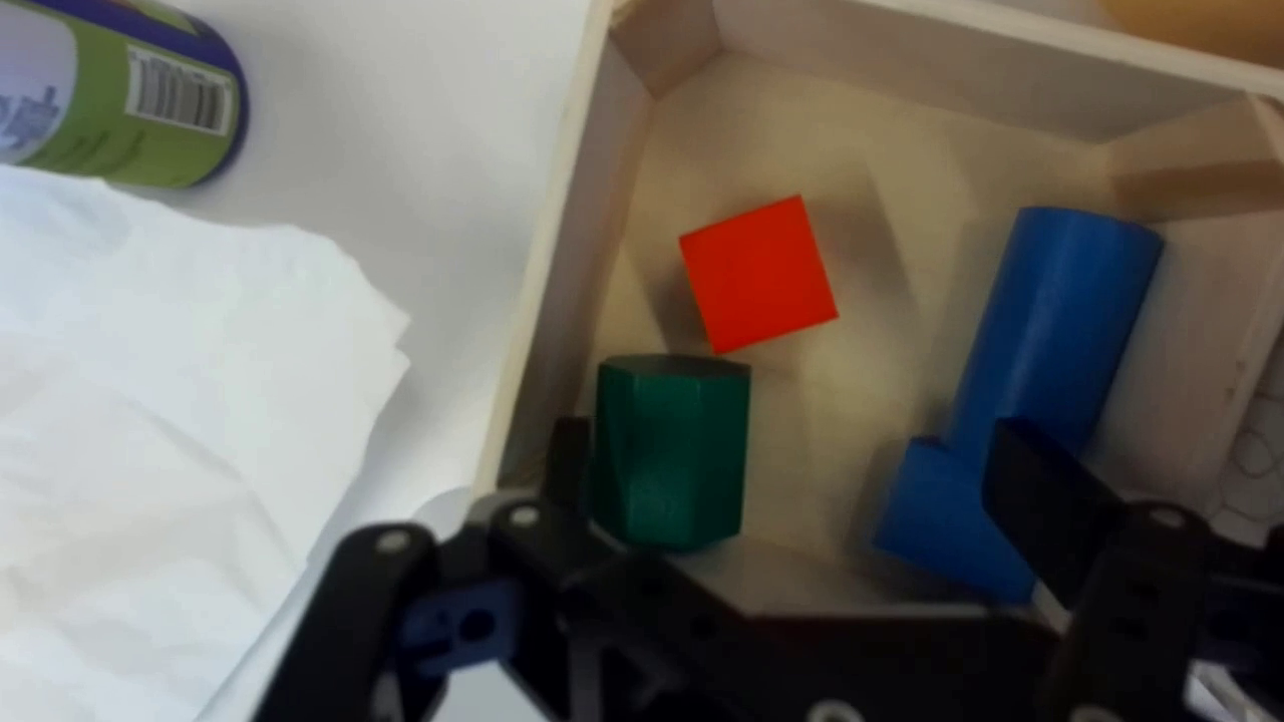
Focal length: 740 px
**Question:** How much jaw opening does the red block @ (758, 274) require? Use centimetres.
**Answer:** 3.1 centimetres

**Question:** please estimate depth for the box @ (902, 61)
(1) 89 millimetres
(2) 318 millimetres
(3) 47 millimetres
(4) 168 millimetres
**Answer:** (4) 168 millimetres

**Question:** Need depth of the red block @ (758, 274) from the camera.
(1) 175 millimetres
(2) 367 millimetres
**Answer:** (1) 175 millimetres

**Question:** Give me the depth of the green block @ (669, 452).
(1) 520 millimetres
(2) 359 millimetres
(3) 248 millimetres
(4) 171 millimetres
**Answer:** (4) 171 millimetres

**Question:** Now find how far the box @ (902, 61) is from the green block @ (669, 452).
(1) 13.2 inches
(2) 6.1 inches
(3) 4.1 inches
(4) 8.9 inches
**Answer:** (3) 4.1 inches

